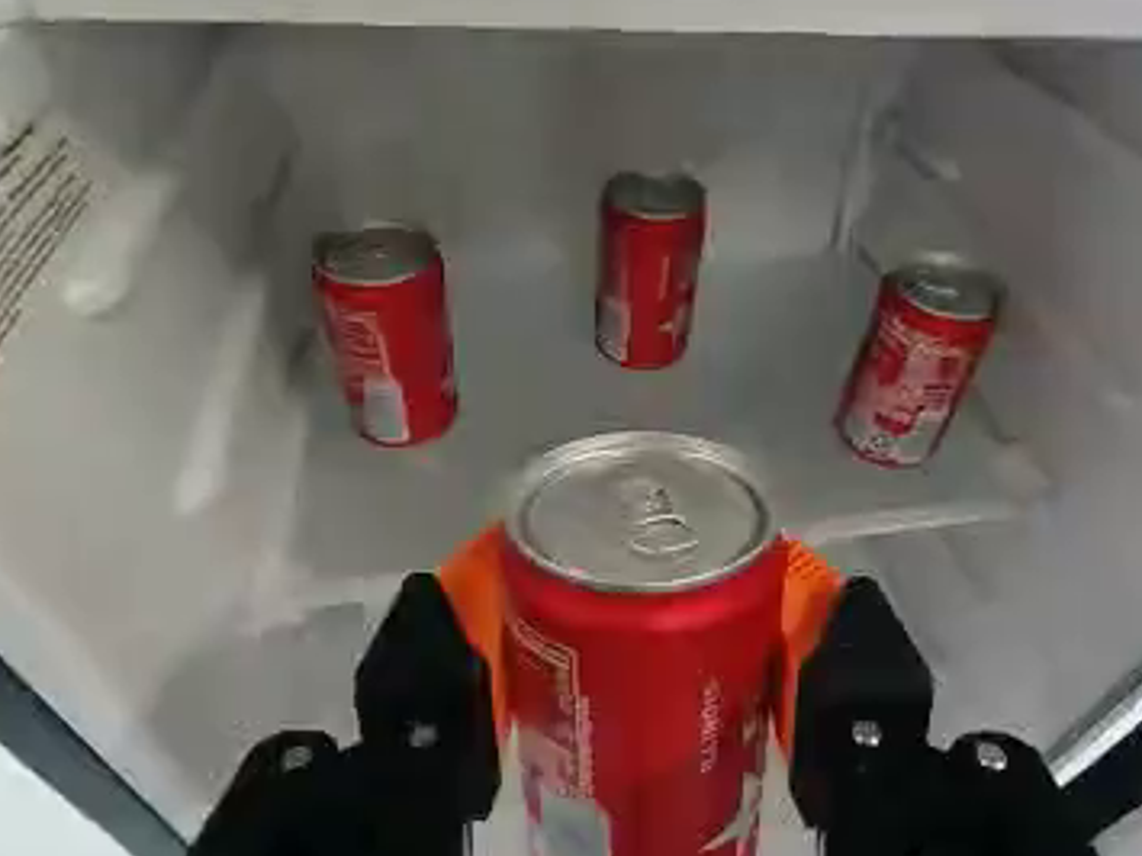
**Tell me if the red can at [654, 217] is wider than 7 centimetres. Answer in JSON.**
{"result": false}

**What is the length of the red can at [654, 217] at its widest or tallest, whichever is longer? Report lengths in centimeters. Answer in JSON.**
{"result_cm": 10.7}

